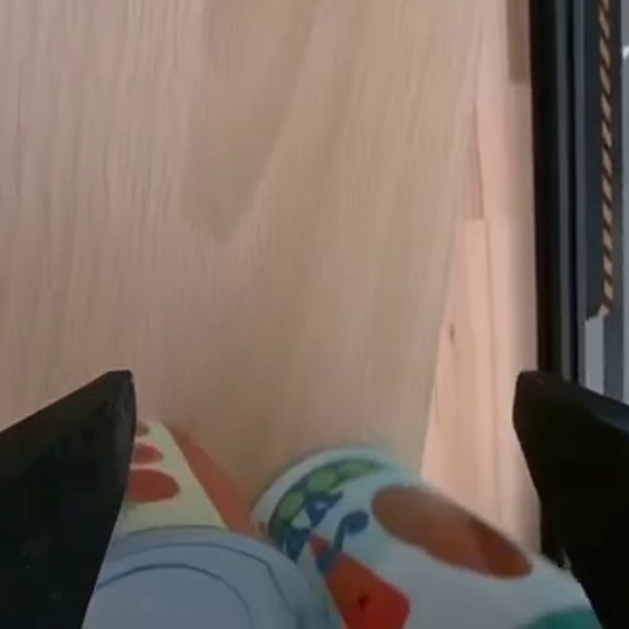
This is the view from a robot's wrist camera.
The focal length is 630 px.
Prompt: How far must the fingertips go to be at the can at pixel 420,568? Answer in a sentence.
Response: The gap between the jaw tips and the can at pixel 420,568 is about 4.2 centimeters.

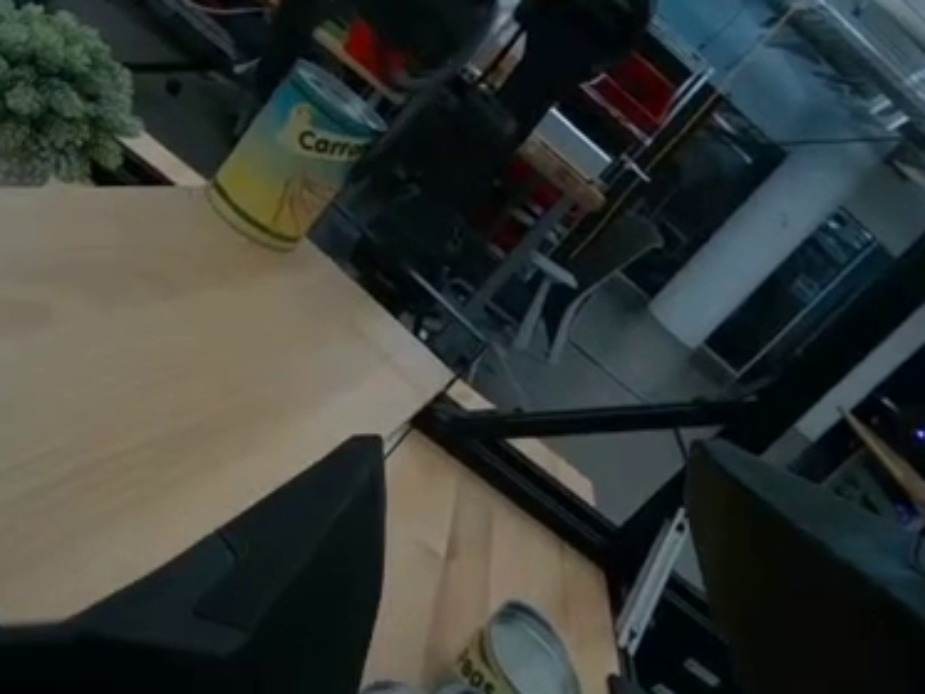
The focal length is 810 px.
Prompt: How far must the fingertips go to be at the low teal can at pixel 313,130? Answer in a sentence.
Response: The gap between the jaw tips and the low teal can at pixel 313,130 is about 39.0 centimeters.

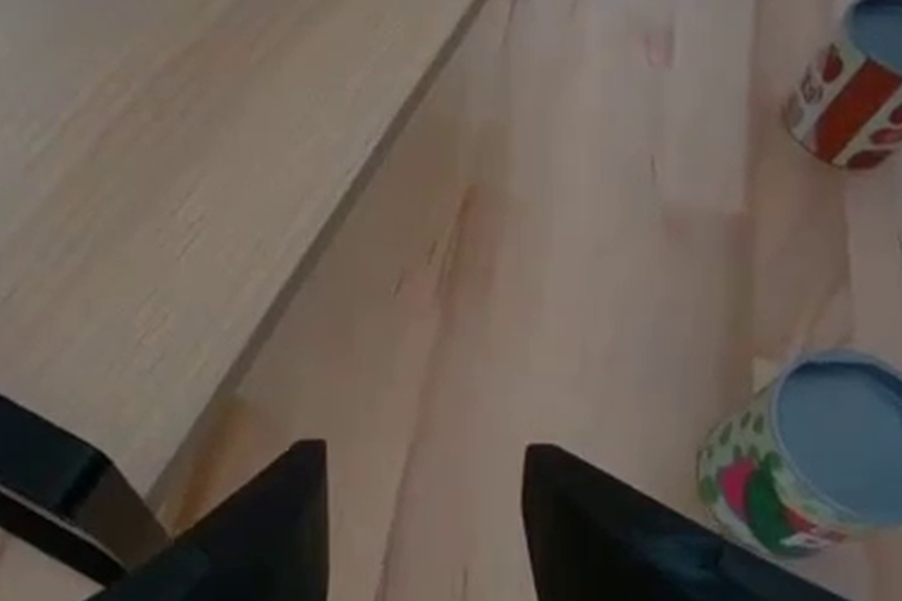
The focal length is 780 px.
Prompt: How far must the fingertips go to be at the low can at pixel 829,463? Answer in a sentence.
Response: The gap between the jaw tips and the low can at pixel 829,463 is about 21.4 centimeters.

